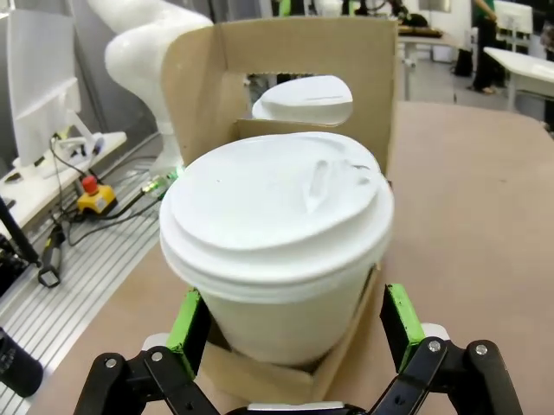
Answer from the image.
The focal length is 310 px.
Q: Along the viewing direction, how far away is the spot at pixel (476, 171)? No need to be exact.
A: About 39 cm from the camera.
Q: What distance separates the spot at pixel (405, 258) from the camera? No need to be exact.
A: The spot at pixel (405, 258) sits about 29 cm away.
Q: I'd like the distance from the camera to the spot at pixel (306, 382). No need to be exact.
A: Somewhere near 14 cm.
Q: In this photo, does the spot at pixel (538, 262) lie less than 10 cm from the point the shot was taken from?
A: nope
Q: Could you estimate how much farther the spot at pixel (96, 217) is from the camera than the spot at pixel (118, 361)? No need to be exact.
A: Estimated 61 cm.
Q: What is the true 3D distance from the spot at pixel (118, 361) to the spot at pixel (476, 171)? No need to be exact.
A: Close to 47 cm.
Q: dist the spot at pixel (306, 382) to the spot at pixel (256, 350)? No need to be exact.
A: Just about 3 cm.
